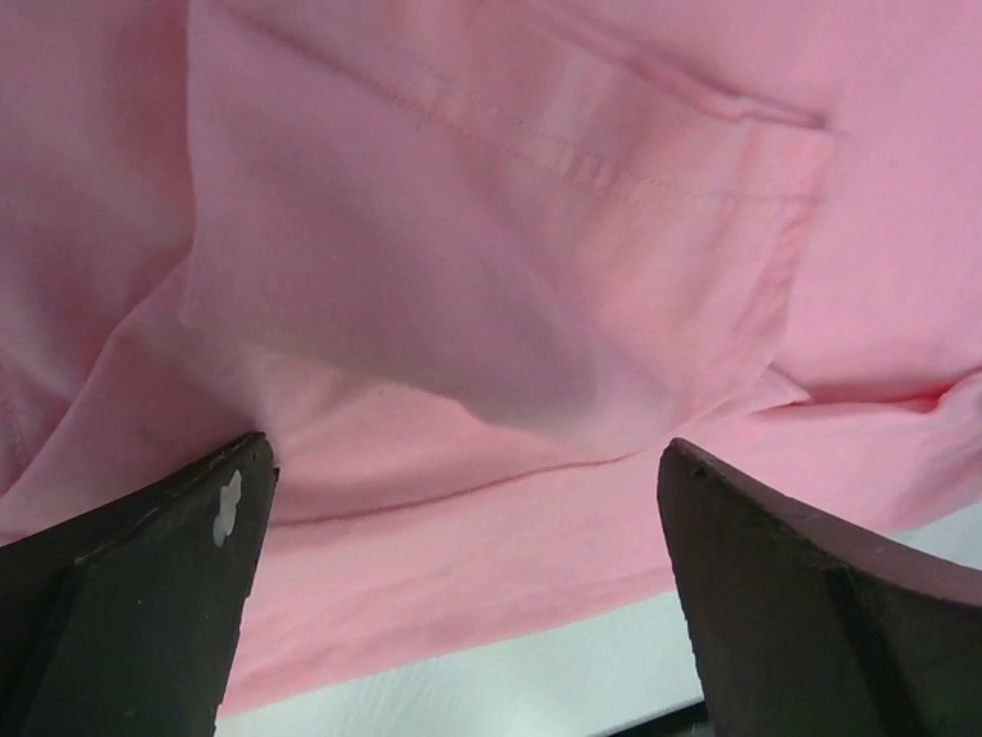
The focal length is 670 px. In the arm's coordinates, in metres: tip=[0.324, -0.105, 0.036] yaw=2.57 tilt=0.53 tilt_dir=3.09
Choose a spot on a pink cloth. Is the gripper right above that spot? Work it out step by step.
Pink cloth: pixel (482, 241)
Spot straight below the gripper: (430, 414)
Error right in the picture ≈ 0.013 m
Error up in the picture ≈ 0.042 m
Picture right, in the arm's axes = (cos(yaw), sin(yaw)) = (cos(2.57), sin(2.57)) = (-0.841, 0.541)
Picture up, in the arm's axes = (-sin(yaw), cos(yaw)) = (-0.541, -0.841)
Move = error right × picture right + error up × picture up = 0.013 × (-0.841, 0.541) + 0.042 × (-0.541, -0.841) = (-0.034, -0.028) m
Goal = tip + move = (0.324, -0.105) + (-0.034, -0.028) = (0.290, -0.133) m
Length of the move = √((-0.034)² + (-0.028)²) = 0.044 m
Lined up (within 0.02 m)? 0.044 ≥ 0.02, so no
